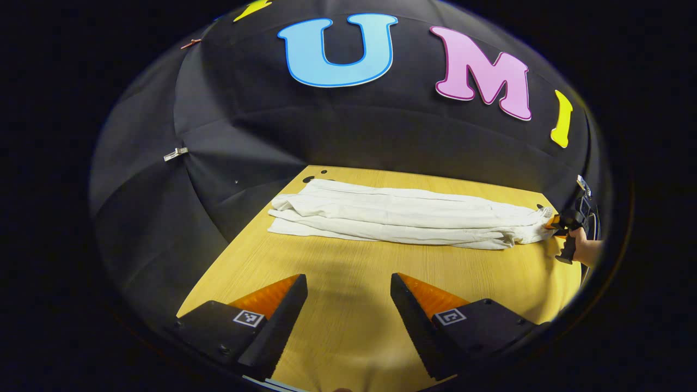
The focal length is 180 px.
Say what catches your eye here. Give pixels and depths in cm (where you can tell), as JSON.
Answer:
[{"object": "wooden table", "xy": [349, 272], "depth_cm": 28.4}, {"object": "metal clip", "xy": [175, 154]}]

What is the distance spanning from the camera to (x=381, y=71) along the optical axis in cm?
30.5

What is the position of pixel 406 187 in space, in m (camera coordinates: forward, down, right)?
(0.525, -0.044, 0.183)

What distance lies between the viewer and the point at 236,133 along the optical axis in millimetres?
508

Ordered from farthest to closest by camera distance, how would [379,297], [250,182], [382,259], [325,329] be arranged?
1. [250,182]
2. [382,259]
3. [379,297]
4. [325,329]

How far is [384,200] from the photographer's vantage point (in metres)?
0.464

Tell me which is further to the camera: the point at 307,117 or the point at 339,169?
the point at 339,169

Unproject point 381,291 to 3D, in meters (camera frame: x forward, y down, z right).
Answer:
(0.247, 0.173, 0.055)

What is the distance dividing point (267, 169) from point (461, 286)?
73.2cm

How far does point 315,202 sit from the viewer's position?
447mm

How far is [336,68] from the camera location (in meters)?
0.315

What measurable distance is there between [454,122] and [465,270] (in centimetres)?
43.0

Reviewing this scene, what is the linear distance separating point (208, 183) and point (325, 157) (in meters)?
0.488

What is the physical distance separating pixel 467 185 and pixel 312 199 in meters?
0.535

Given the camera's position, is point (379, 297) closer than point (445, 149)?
Yes

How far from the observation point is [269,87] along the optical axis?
38.0 centimetres

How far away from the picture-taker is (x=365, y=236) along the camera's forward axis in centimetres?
35.8

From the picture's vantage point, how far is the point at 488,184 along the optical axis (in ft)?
1.734
